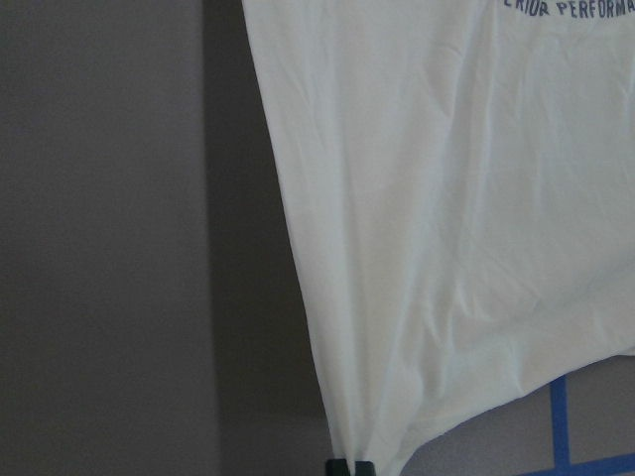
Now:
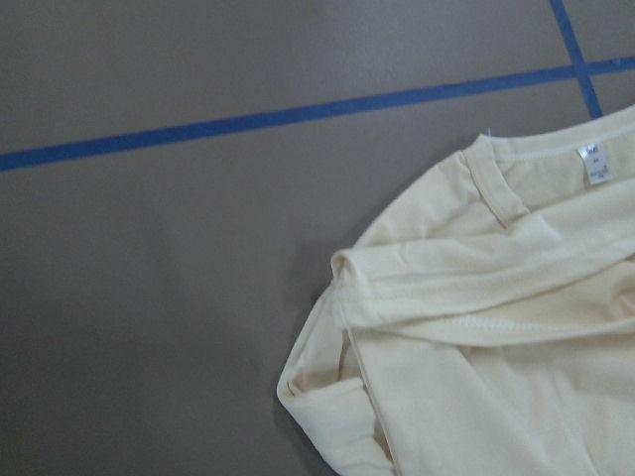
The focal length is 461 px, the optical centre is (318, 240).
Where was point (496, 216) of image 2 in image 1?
out of view
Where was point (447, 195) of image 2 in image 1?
out of view
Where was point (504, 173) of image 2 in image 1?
out of view
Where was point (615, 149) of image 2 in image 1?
out of view
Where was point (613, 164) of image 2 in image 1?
out of view
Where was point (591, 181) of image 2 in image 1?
out of view
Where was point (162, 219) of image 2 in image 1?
out of view
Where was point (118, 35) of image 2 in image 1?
out of view
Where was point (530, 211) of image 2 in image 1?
out of view
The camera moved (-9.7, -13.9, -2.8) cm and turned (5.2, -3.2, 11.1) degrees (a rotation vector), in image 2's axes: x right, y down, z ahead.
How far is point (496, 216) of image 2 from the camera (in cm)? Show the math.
Same point in image 1: out of view, so can't triangulate
Depth by eye ~ 28.0 cm
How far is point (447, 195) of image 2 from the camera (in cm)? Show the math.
Same point in image 1: out of view, so can't triangulate
Depth by eye ~ 27.7 cm
